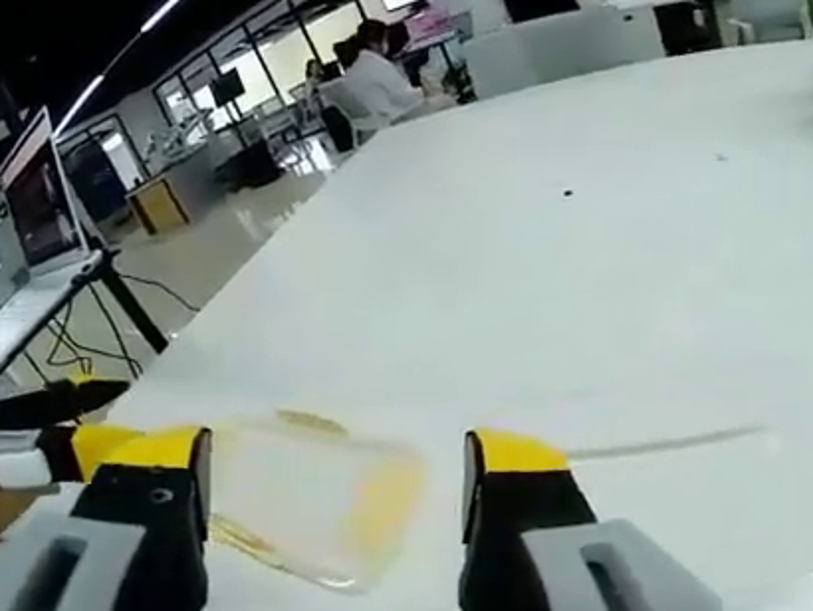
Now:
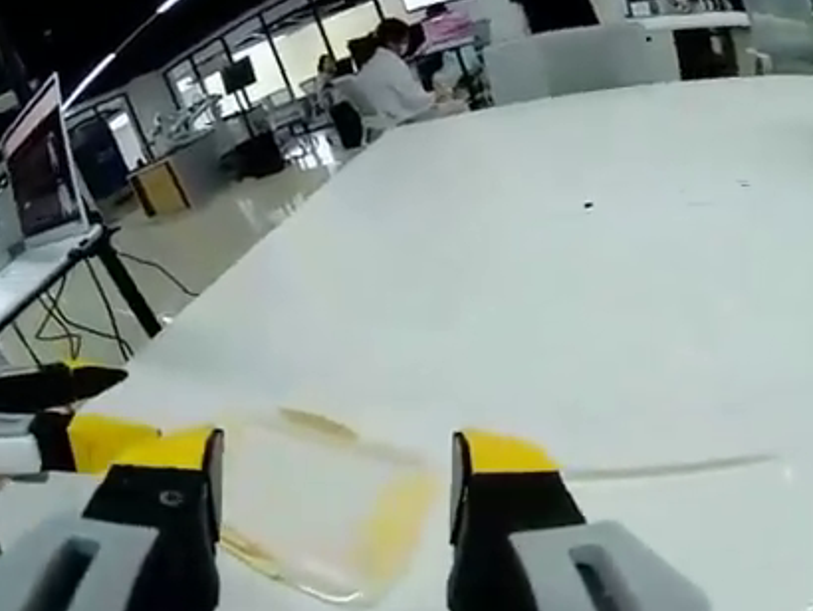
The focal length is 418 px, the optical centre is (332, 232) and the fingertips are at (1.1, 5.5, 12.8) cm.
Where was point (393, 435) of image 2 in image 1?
[383, 428]
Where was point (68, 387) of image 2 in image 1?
[74, 402]
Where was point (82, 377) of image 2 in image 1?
[87, 392]
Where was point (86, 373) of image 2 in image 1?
[90, 388]
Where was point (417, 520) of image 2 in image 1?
[407, 508]
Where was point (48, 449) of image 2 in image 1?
[57, 461]
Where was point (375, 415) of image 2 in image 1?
[369, 413]
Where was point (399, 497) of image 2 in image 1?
[388, 487]
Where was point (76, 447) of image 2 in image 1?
[81, 457]
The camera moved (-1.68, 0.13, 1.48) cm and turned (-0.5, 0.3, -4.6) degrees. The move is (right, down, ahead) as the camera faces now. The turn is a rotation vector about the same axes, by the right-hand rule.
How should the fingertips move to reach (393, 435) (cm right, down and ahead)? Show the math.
Match in image 1: (383, 428)
Lens distortion: too large to triangulate
Depth ≈ 25.1 cm
Right of the camera ≈ 4.1 cm
Down from the camera ≈ 13.4 cm
From the fingertips = (right, down, depth) - fingertips = (4.1, 13.4, 25.1) - (1.1, 5.5, 12.8) = (3.0, 7.9, 12.3) cm
Would closing now pinch that exact spot? no
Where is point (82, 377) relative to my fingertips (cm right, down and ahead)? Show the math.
Match in image 1: (87, 392)
Lens distortion: too large to triangulate
Depth ≈ 24.5 cm
Right of the camera ≈ -17.7 cm
Down from the camera ≈ 10.3 cm
From the fingertips = (right, down, depth) - fingertips = (-17.7, 10.3, 24.5) - (1.1, 5.5, 12.8) = (-18.8, 4.8, 11.7) cm
Would closing now pinch that exact spot? no
